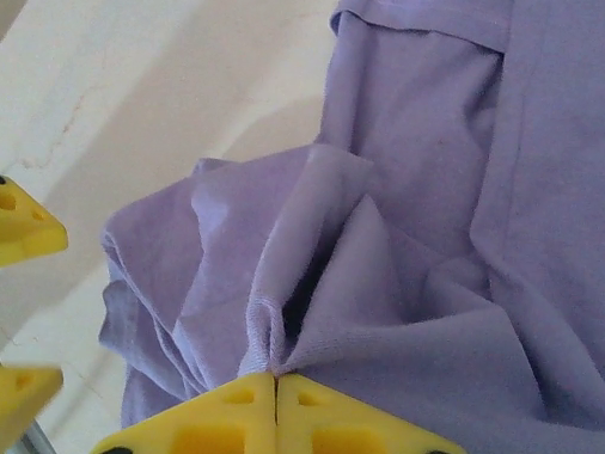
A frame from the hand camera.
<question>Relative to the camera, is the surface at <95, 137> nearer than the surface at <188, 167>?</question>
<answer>No</answer>
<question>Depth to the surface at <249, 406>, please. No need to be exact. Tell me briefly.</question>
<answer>The surface at <249, 406> sits about 8 cm away.</answer>
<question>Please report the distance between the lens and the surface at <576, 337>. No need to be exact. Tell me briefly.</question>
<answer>I'd estimate 20 cm.</answer>
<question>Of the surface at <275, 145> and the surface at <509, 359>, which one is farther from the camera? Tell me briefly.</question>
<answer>The surface at <275, 145>, I'd say.</answer>
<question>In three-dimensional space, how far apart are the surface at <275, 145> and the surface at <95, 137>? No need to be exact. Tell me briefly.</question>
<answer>They're about 19 cm apart.</answer>
